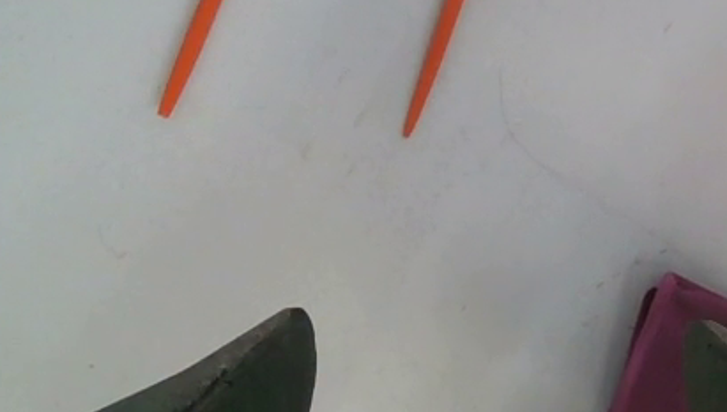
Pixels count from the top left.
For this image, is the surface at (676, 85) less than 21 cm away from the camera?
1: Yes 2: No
2: No
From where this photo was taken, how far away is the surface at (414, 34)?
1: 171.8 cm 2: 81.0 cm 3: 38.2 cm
3: 38.2 cm
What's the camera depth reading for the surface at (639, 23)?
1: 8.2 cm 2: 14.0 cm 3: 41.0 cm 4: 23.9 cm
3: 41.0 cm
